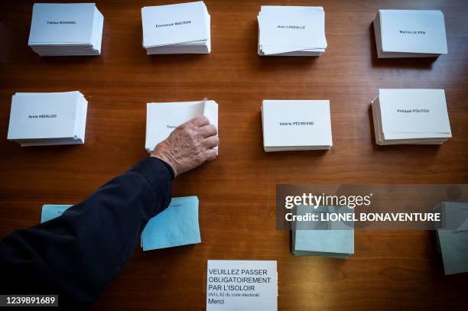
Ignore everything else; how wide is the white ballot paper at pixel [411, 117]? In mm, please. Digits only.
156
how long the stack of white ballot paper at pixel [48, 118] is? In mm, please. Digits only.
158
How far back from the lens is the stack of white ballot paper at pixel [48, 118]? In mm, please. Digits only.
844
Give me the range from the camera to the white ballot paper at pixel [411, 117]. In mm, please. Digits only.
837
